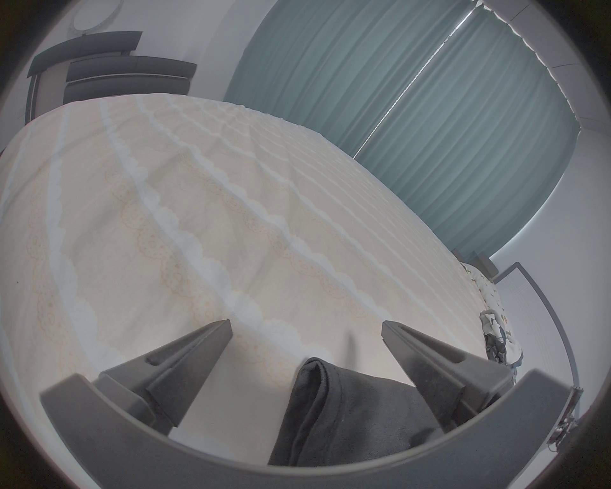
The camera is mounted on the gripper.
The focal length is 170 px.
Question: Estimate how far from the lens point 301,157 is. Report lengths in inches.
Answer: 14.2

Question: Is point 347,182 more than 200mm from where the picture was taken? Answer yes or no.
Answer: Yes

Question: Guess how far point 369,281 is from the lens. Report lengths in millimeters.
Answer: 178

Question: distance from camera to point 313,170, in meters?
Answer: 0.330

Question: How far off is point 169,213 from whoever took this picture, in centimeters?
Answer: 10.0

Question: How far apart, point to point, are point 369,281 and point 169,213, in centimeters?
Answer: 20.1

